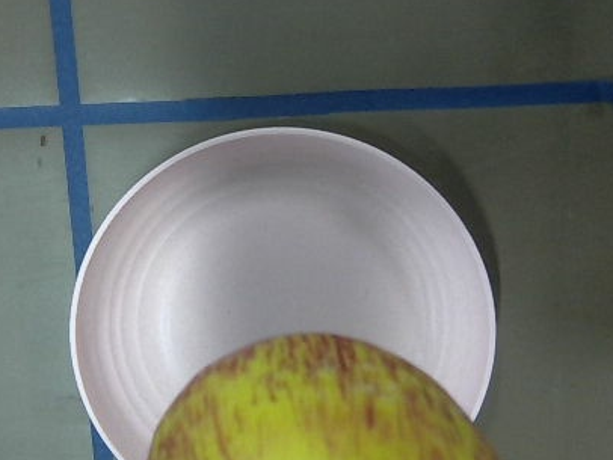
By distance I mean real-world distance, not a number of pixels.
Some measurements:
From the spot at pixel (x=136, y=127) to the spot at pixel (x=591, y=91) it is 8.5 inches.
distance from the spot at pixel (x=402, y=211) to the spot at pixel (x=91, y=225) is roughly 6.0 inches
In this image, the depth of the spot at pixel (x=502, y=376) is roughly 14.3 inches.
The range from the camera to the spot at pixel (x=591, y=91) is 13.3 inches.
